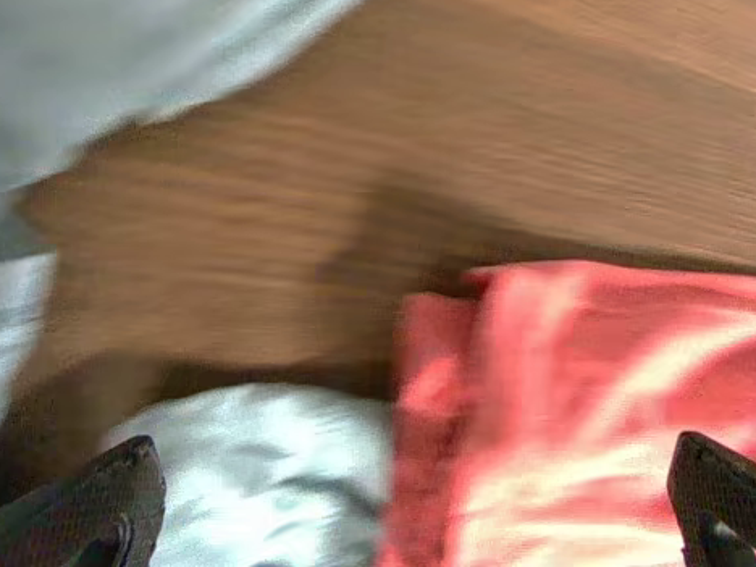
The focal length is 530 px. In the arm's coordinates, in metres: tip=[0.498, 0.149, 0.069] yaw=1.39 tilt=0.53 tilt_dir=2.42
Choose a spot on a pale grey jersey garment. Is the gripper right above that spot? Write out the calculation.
Pale grey jersey garment: at (277, 451)
Where the gripper would land: (347, 380)
Gap right in the image ≈ -0.022 m
Gap up in the image ≈ -0.018 m
Image right, in the arm's axes = (cos(yaw), sin(yaw)) = (cos(1.39), sin(1.39)) = (0.180, 0.984)
Image up, in the arm's axes = (-sin(yaw), cos(yaw)) = (-0.984, 0.180)
Move = gap right × image right + gap up × image up = -0.022 × (0.180, 0.984) + (-0.018) × (-0.984, 0.180) = (0.014, -0.025) m
Goal = tip + move = (0.498, 0.149) + (0.014, -0.025) = (0.512, 0.124) m
Length of the move = √(0.014² + (-0.025)²) = 0.029 m
Lined up (within 0.02 m)? 0.029 ≥ 0.02, so no
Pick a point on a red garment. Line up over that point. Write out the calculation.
Red garment: at (600, 357)
Where the gripper would land: (347, 380)
Gap right in the image ≈ 0.076 m
Gap up in the image ≈ 0.009 m
Image right, in the arm's axes = (cos(yaw), sin(yaw)) = (cos(1.39), sin(1.39)) = (0.180, 0.984)
Image up, in the arm's axes = (-sin(yaw), cos(yaw)) = (-0.984, 0.180)
Move = gap right × image right + gap up × image up = 0.076 × (0.180, 0.984) + 0.009 × (-0.984, 0.180) = (0.005, 0.076) m
Goal = tip + move = (0.498, 0.149) + (0.005, 0.076) = (0.503, 0.225) m
Length of the move = √(0.005² + 0.076²) = 0.076 m
Lined up already (within 0.02 m)? 0.076 ≥ 0.02, so no
